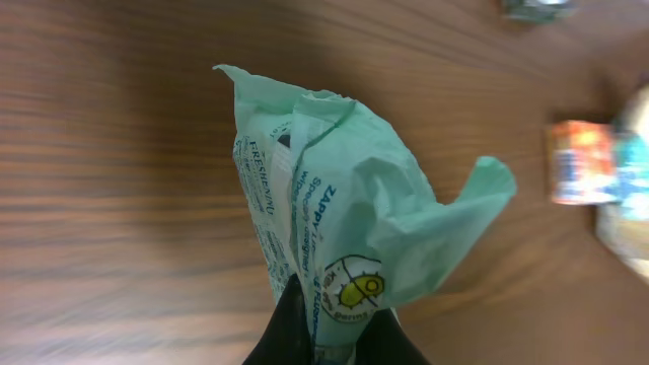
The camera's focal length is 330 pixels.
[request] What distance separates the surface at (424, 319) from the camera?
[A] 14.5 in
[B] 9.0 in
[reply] B
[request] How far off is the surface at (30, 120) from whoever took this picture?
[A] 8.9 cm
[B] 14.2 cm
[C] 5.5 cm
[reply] B
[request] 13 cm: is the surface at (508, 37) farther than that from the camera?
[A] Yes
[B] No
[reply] A
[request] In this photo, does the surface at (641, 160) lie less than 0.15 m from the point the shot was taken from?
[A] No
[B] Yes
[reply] A
